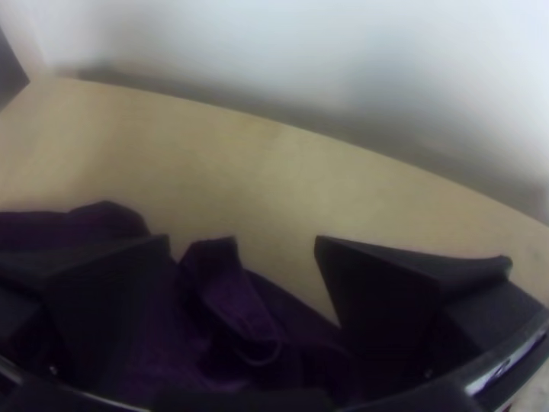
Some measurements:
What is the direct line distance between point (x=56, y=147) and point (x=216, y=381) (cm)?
30.6cm

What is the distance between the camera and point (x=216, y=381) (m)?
0.114m

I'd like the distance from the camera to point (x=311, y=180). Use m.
0.198m

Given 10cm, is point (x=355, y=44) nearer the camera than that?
no

